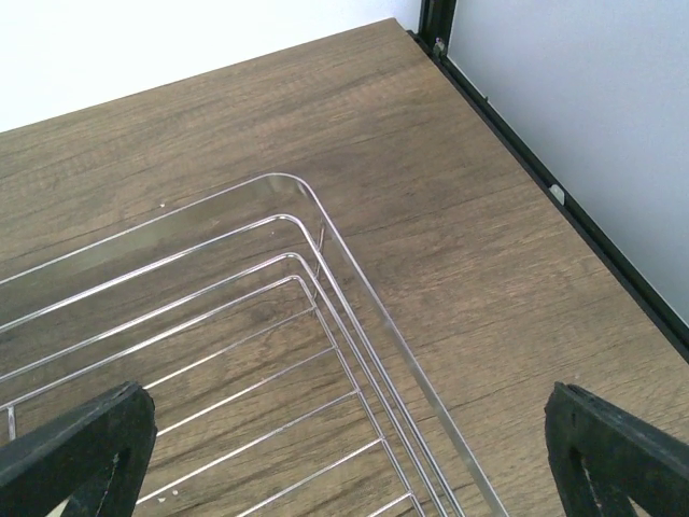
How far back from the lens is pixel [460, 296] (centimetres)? roughly 30.2 cm
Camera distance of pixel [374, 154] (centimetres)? roughly 37.7 cm
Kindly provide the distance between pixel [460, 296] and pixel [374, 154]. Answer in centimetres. roughly 15.3 cm
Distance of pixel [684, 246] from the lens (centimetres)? roughly 31.5 cm
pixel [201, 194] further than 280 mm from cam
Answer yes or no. yes
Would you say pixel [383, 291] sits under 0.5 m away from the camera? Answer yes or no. yes
